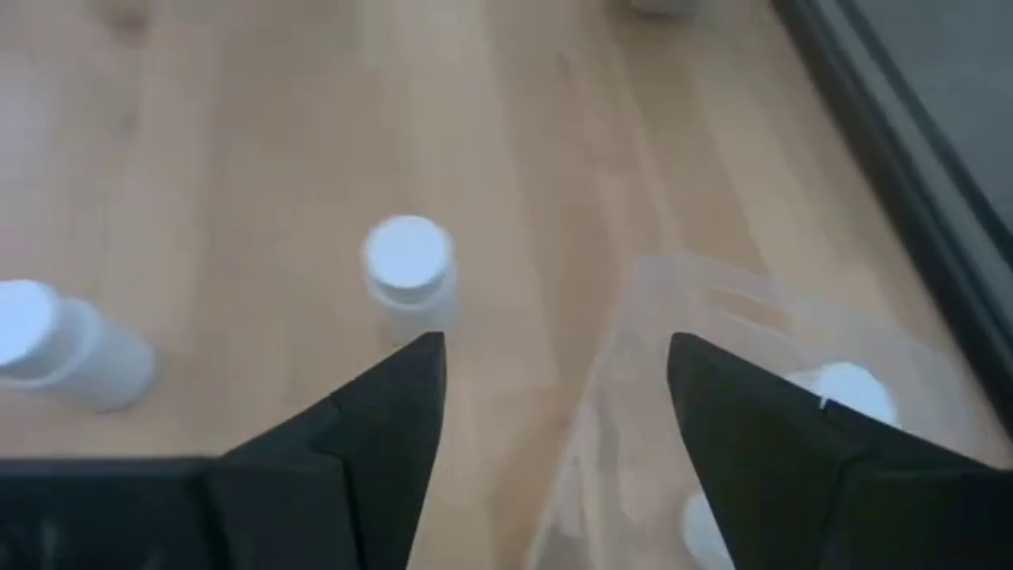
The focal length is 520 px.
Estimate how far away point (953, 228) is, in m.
0.313
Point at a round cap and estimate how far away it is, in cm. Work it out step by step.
Position in the image: (409, 246)
Endpoints: (364, 259), (451, 259)
Apparent size = 451 − 364 = 87 px
Physical size ≈ 3.7 cm
Depth = focal length × physical size ÷ apparent size = 520 × 3.7 ÷ 87 = 22.1 cm
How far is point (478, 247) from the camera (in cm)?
30.1
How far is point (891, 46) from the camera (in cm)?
39.2
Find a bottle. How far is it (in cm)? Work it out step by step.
Position in the image: (75, 357)
Endpoints: (60, 397), (84, 302)
Apparent size = √((84 − 60)² + (397 − 302)²) = 98 px
Physical size ≈ 4.0 cm
Depth = focal length × physical size ÷ apparent size = 520 × 4.0 ÷ 98 = 21.2 cm
